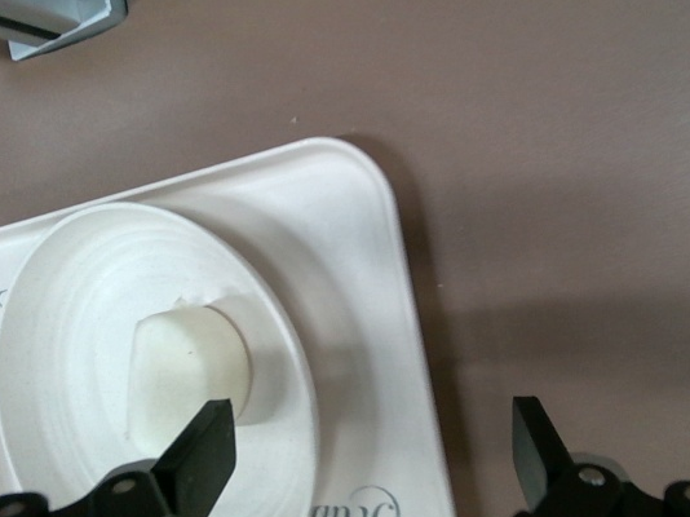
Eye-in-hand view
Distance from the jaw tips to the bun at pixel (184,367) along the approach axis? 5.5 cm
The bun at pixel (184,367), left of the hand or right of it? Left
